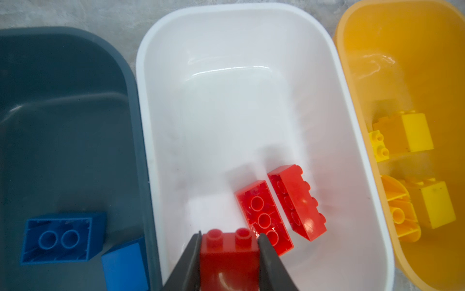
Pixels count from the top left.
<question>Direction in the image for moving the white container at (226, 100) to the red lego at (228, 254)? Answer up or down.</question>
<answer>down</answer>
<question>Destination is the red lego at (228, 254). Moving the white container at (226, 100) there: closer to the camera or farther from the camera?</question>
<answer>closer</answer>
